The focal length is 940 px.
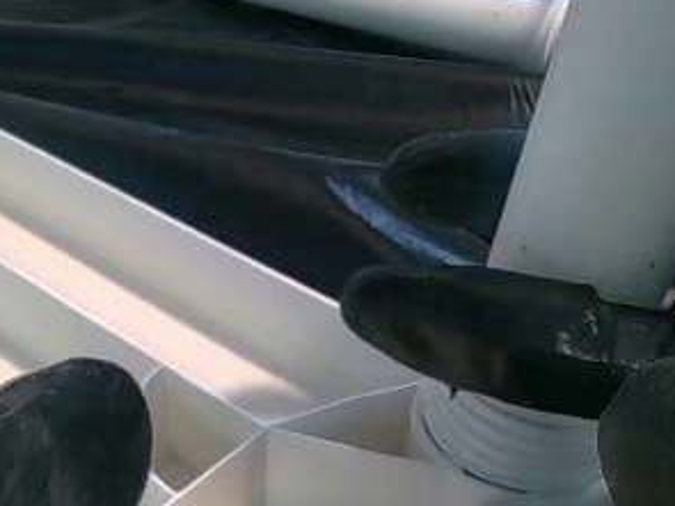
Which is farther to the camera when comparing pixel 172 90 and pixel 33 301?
pixel 172 90

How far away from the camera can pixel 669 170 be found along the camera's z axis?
170 millimetres

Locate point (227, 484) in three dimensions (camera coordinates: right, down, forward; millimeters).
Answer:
(-23, 48, 192)

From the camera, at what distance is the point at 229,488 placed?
193mm

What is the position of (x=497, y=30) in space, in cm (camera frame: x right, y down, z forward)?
(7.5, -10.5, 45.7)

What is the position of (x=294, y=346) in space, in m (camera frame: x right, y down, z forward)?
(-0.012, 0.025, 0.251)

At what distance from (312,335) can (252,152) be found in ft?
0.47

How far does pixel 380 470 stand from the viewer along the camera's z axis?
0.653 ft

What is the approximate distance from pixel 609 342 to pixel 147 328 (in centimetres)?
14.5

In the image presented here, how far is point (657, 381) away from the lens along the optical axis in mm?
94

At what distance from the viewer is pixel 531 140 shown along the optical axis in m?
0.18

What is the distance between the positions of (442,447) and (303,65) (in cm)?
30.0

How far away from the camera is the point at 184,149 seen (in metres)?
0.37

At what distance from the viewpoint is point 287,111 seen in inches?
16.93

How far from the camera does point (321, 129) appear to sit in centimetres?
41.8

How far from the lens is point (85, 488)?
83 millimetres

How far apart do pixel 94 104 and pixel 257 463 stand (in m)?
0.27

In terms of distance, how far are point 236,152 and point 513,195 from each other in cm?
19.9
